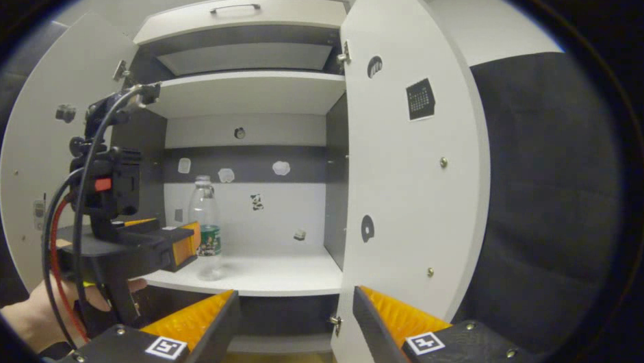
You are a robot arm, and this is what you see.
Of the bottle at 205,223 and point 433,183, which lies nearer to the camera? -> Point 433,183.
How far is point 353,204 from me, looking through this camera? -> About 13.9 inches.
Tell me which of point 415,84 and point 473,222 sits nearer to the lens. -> Point 473,222.
